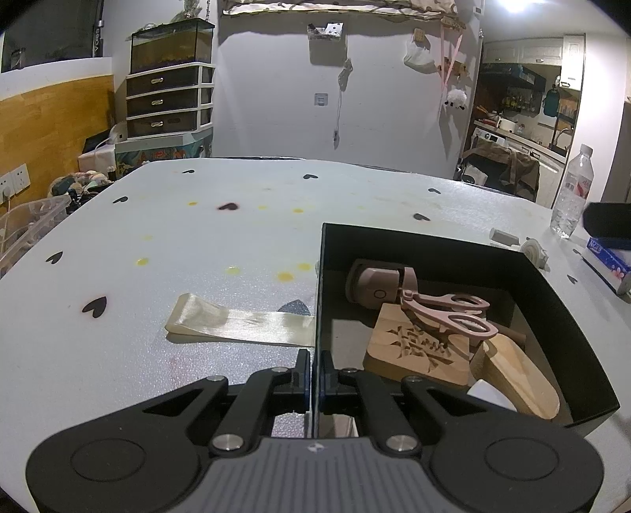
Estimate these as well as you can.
What is the depth value of the pink case seen at 381,282 in millimetres?
225

Camera distance of the black box seen at 557,303 in millimetres?
180

Range to the point at 204,412 in millimetres?
72

How much more remote from the camera is the point at 508,90 than the wooden paddle seen at 517,379 in millimetres?
2124

Is the carved wooden block seen at 418,351 at less than 100 millimetres from the camera? True or false?
False

